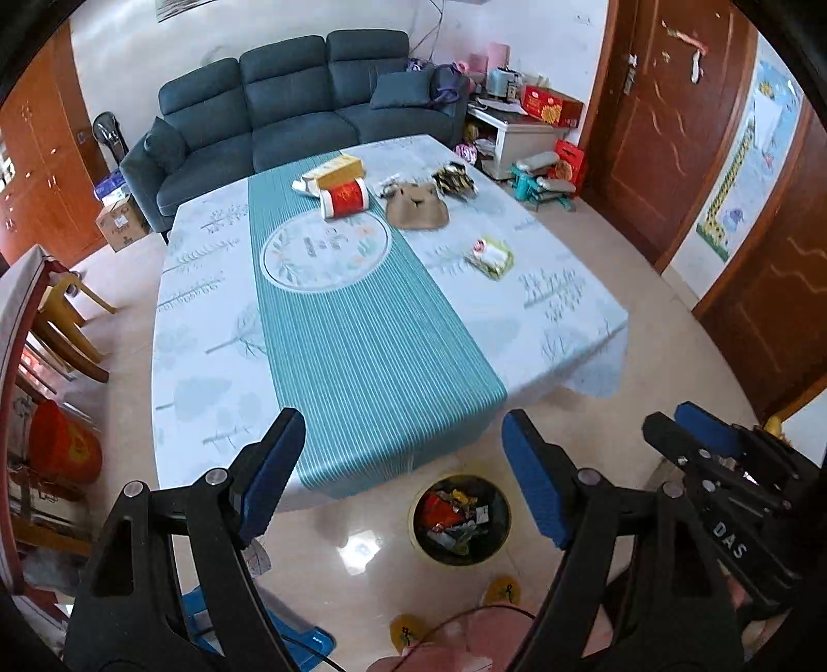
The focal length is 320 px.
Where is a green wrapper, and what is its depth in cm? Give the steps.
Position in the image: (491, 256)
Endpoints: (474, 244), (509, 270)
Size in the image = sqrt((509 - 474)^2 + (270 - 244)^2) = 44 px
Actual size ≈ 6.3 cm
Depth = focal length * actual size / size in the image = 320 * 6.3 / 44 = 45.8 cm
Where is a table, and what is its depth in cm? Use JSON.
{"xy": [217, 331], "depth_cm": 36.7}
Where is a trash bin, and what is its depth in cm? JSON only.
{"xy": [461, 520], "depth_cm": 71.6}
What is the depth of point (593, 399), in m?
0.98
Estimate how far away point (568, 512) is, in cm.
6.7
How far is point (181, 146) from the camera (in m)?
1.32
